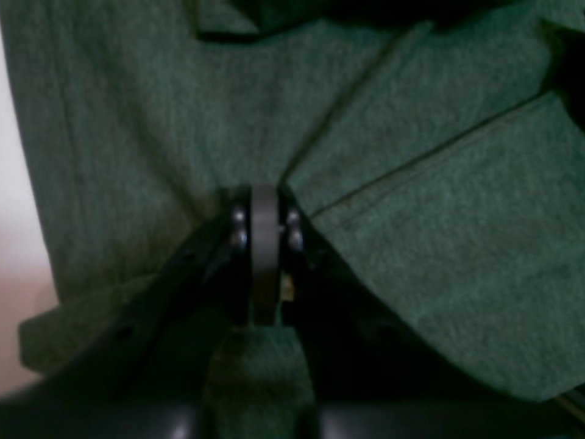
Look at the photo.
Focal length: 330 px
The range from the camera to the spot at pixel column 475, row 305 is 0.158m.
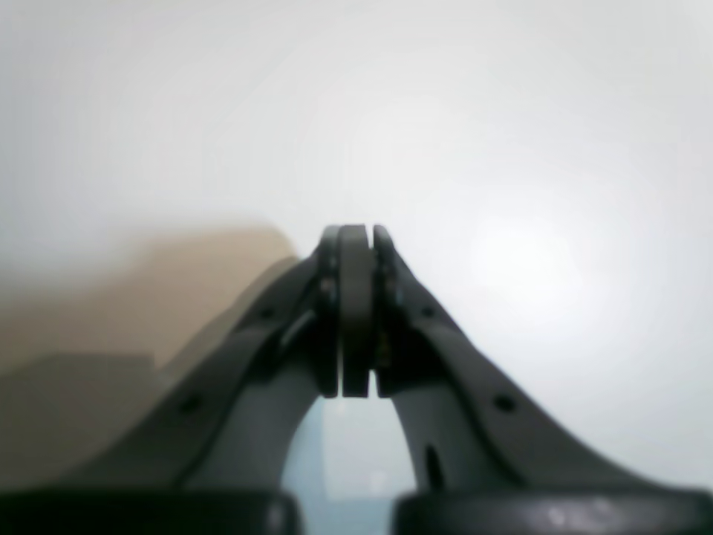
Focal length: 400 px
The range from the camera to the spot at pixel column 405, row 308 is 0.087m.
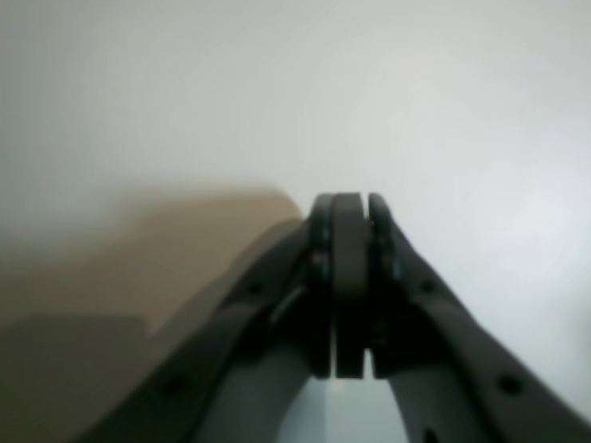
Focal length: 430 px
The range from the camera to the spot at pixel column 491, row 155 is 0.132m.
